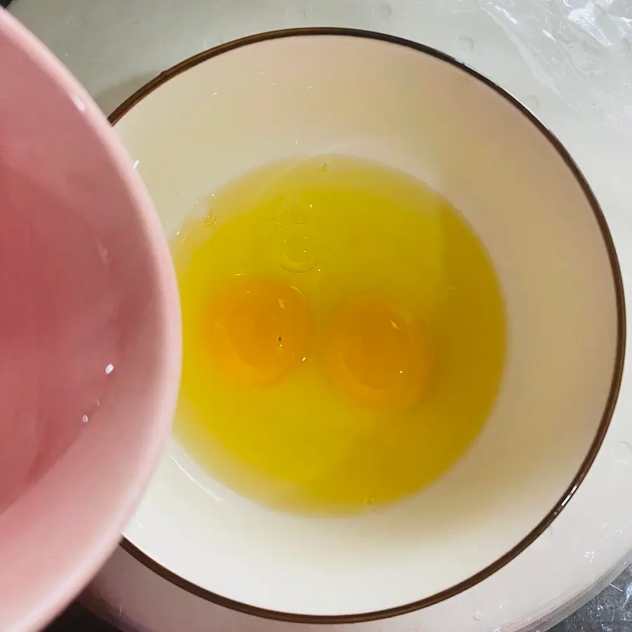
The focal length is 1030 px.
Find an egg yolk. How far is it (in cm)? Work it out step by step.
Pixel: (377, 355)
Edges: (343, 306), (411, 403)
Span in the image = sqrt((411 - 343)^2 + (403 - 306)^2) = 118 px
Actual span ≈ 3.8 cm
Distance = focal length * actual span / span in the image = 1030 * 3.8 / 118 = 33.2 cm
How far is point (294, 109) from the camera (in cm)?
30.6
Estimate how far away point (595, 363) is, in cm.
27.2
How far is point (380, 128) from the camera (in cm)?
31.4
